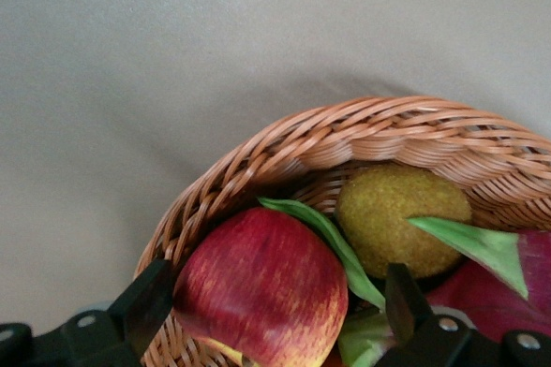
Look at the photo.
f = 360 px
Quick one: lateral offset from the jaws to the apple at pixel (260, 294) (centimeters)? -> 0.5 cm to the left.
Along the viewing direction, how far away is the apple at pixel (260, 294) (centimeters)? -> Approx. 13.0 cm.
